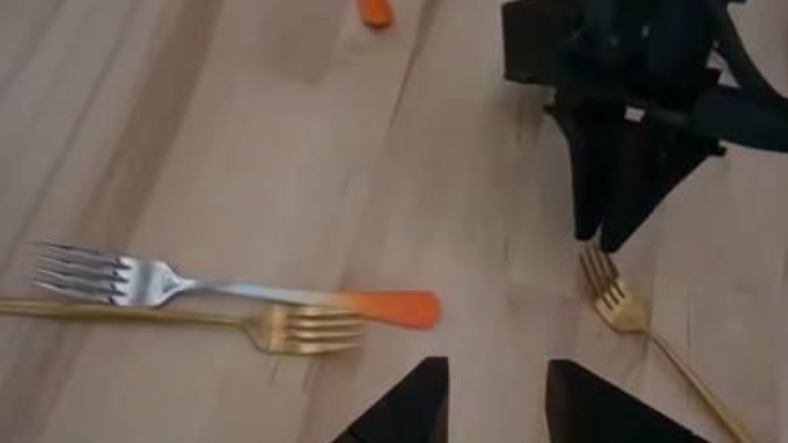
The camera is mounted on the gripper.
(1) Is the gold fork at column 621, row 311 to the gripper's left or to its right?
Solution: Right.
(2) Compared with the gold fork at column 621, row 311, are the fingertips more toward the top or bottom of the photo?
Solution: Bottom.
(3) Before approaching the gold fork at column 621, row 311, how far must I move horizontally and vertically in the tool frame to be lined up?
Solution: 92 mm to the right, then 81 mm down.
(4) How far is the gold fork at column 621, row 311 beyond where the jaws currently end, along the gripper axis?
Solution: 239 mm.
